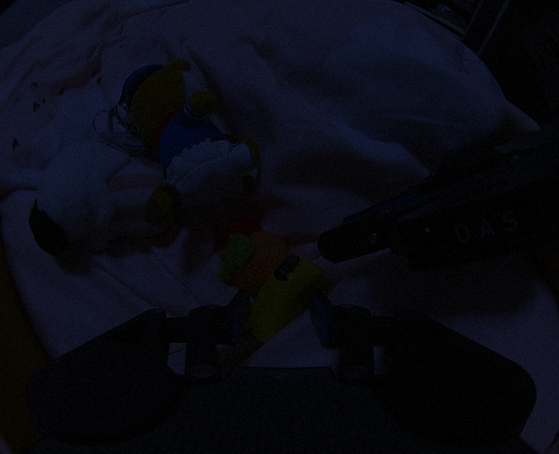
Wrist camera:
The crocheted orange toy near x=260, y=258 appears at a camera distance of 161 mm.
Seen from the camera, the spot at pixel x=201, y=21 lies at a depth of 184 mm.
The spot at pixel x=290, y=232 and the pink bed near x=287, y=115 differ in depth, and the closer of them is the pink bed near x=287, y=115.
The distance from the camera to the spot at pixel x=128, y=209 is 145 mm.
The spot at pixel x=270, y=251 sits 165 mm from the camera.
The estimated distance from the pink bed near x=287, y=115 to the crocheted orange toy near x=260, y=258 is 91 mm.
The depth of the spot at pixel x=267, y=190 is 172 mm.
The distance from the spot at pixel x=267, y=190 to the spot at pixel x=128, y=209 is 93 mm.
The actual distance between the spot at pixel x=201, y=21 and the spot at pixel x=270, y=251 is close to 232 mm.
